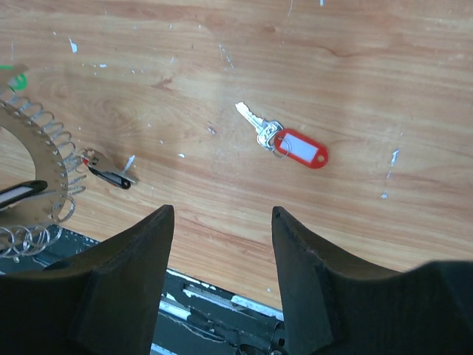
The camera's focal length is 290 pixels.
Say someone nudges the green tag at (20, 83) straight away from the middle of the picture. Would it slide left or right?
left

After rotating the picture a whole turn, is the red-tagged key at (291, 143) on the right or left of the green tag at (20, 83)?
right

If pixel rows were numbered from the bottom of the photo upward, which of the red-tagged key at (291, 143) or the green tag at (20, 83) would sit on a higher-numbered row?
the green tag

